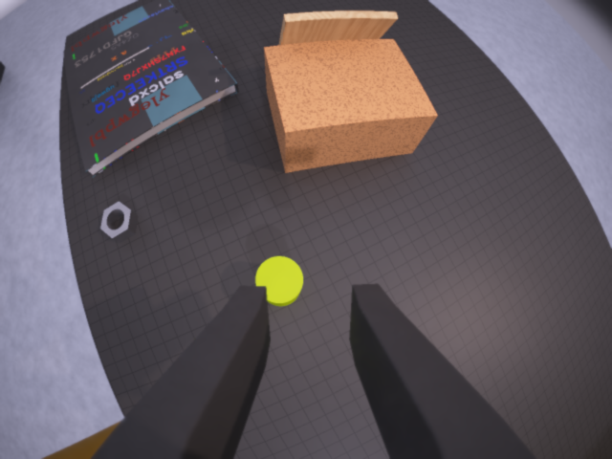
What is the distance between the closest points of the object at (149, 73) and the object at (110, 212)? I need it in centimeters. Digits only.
4.8

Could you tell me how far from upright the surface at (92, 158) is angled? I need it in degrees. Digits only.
89

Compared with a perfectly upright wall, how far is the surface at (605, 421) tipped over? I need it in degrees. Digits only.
90

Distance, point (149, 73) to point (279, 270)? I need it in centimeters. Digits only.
23.5

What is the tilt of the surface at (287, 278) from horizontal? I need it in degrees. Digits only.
0

